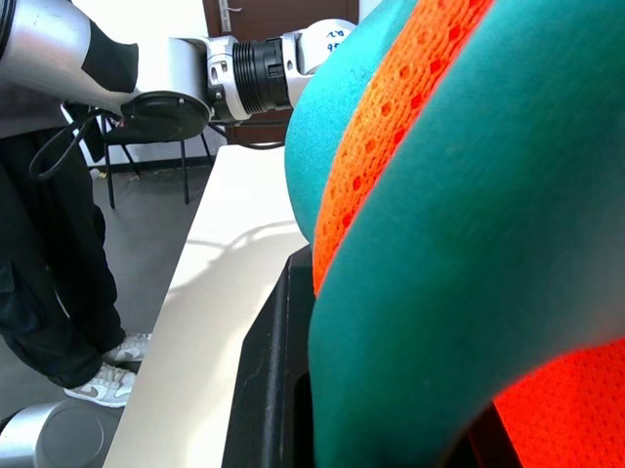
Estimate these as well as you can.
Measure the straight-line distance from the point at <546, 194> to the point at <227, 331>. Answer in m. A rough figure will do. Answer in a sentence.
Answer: The real-world distance between the point at <546, 194> and the point at <227, 331> is approximately 0.32 meters.
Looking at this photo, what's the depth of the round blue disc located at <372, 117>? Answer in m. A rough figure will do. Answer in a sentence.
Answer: I don't see a round blue disc.
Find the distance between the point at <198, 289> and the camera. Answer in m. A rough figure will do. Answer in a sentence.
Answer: The point at <198, 289> appears at a camera distance of 0.38 meters.
